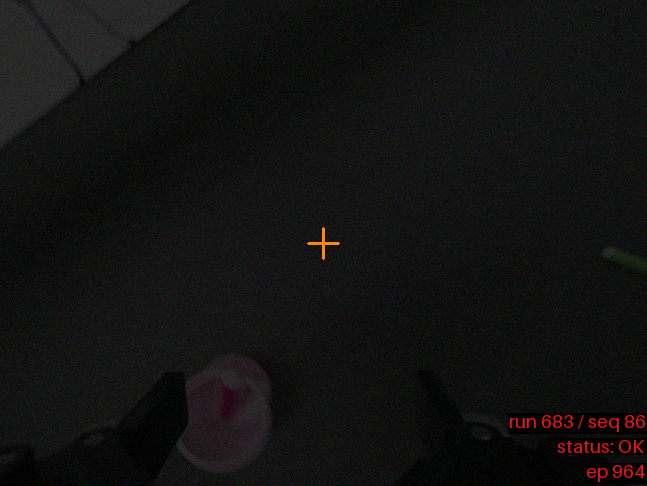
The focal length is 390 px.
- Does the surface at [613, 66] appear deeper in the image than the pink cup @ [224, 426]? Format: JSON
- {"result": true}
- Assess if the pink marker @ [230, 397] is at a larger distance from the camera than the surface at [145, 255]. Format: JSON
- {"result": false}
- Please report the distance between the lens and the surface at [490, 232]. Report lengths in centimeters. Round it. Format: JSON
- {"result_cm": 51}
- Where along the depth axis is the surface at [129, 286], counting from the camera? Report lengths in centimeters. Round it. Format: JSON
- {"result_cm": 46}
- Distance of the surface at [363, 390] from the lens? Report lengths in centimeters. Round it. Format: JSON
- {"result_cm": 47}
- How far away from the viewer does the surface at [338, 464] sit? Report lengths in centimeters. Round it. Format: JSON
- {"result_cm": 46}
